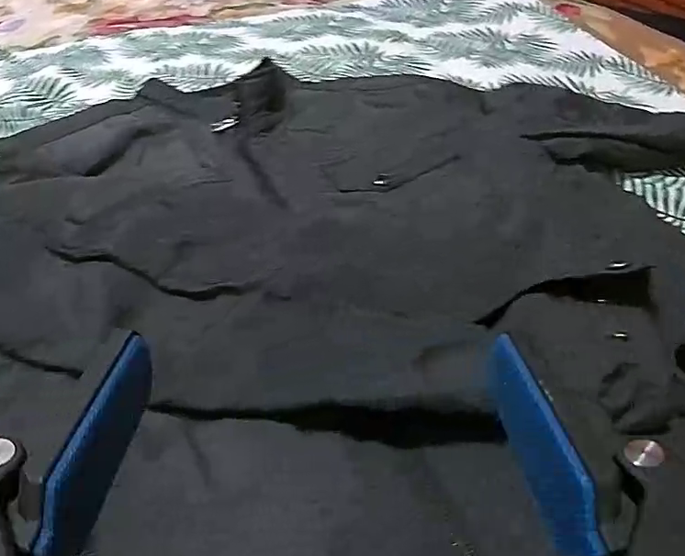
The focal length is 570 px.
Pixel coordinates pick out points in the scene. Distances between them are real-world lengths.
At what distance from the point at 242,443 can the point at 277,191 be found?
0.229 m

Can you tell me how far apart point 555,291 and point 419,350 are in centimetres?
10.0

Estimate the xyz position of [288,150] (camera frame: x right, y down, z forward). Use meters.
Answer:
(-0.046, -0.109, 0.477)

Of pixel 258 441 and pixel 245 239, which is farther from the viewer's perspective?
pixel 245 239

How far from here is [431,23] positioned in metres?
0.824

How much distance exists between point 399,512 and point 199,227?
0.770 feet

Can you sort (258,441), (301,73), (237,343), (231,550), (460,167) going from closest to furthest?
(231,550), (258,441), (237,343), (460,167), (301,73)

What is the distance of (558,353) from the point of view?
0.266 meters

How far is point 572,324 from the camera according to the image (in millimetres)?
286

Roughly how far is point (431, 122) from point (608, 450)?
44.3cm

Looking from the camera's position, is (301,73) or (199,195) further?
(301,73)

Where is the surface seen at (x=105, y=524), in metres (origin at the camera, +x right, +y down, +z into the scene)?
(-0.095, 0.104, 0.203)

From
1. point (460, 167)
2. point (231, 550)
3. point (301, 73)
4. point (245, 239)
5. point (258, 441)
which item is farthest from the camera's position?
point (301, 73)

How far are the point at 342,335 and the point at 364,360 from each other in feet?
0.071

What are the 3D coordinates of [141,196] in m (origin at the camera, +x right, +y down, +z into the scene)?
(-0.147, -0.058, 0.396)

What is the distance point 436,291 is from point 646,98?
0.464m

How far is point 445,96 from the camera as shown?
53.4 cm

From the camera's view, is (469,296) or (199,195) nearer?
(469,296)

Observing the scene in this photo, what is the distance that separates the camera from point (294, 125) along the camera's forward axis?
0.508 m

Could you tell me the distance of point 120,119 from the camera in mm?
491

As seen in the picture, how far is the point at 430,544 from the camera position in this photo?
20.1 cm

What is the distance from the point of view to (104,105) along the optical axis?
0.503m

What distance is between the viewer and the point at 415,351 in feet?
0.869
